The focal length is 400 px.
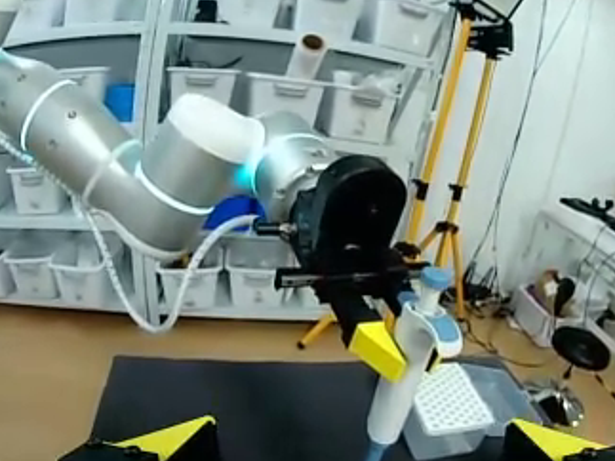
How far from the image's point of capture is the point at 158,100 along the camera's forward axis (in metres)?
1.489

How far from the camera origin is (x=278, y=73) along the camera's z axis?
1879mm

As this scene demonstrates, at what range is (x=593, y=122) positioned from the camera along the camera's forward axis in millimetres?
2275

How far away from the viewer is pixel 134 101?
4.852 ft

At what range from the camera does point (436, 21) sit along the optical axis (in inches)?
58.47

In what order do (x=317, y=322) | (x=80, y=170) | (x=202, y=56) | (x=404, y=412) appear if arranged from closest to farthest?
(x=404, y=412), (x=80, y=170), (x=202, y=56), (x=317, y=322)

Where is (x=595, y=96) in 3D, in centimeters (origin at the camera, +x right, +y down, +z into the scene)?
(196.5, -104.2, 220.1)

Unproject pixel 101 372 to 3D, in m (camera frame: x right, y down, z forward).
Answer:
(-0.910, 0.570, 1.497)

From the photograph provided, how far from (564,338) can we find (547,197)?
129.6cm

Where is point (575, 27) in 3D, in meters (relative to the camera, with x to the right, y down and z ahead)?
(1.711, -1.459, 2.012)

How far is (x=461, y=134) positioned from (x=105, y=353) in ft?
7.224

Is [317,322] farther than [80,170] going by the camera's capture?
Yes

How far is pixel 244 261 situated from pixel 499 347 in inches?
58.73

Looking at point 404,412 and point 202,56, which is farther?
point 202,56

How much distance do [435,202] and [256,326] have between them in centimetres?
126.4

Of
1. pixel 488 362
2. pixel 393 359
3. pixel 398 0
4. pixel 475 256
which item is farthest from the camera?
pixel 475 256

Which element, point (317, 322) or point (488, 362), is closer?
point (488, 362)

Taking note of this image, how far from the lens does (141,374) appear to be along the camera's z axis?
0.543m

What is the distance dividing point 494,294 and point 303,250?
2.596 metres

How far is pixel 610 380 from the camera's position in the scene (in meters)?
1.768

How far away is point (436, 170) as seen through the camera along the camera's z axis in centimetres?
224.4

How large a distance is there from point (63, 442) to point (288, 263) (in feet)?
4.404

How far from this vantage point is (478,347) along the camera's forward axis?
2012 millimetres
